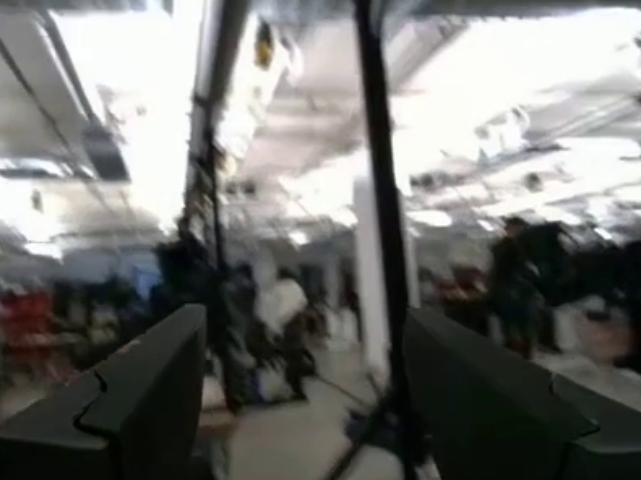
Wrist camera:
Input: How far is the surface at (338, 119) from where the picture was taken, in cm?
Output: Approximately 499.3 cm.
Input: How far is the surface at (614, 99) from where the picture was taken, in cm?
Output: Approximately 479.6 cm.
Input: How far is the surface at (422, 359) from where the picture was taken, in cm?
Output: Approximately 9.9 cm.
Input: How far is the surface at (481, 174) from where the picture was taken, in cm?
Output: Approximately 556.2 cm.
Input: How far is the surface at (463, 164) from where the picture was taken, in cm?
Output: Approximately 556.3 cm.
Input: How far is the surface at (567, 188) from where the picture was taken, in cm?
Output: Approximately 559.3 cm.
